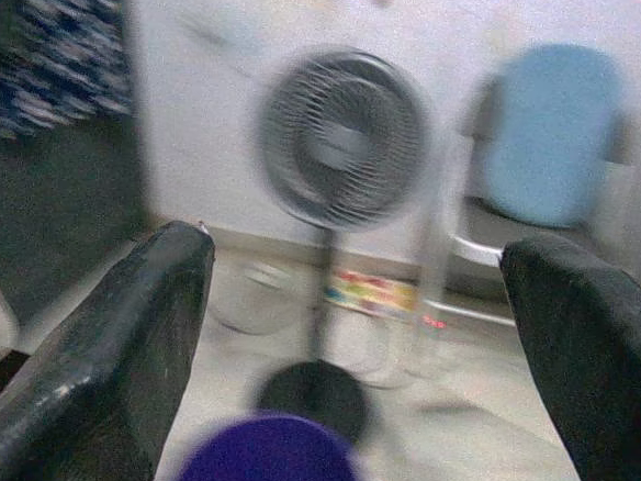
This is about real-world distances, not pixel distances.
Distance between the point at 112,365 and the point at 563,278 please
approx. 7.2 cm
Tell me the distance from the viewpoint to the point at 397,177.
approx. 66.9 cm
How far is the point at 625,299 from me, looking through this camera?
approx. 6.8 cm
